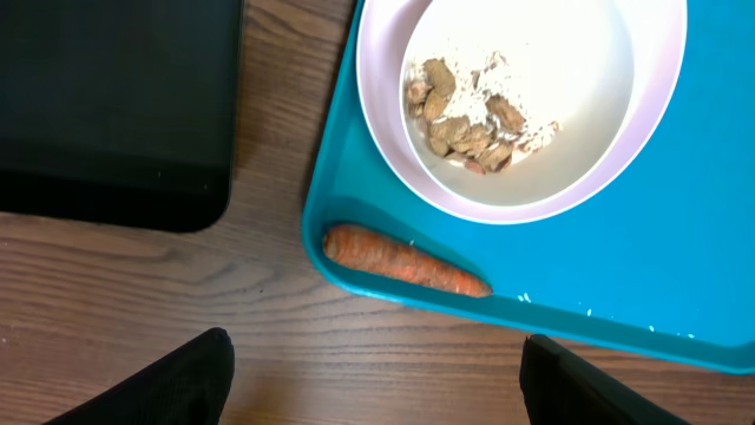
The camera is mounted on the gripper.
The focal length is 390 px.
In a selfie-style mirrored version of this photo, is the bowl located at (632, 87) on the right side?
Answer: no
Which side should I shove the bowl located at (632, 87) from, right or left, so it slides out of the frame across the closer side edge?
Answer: left
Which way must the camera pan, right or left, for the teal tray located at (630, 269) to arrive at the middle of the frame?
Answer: right
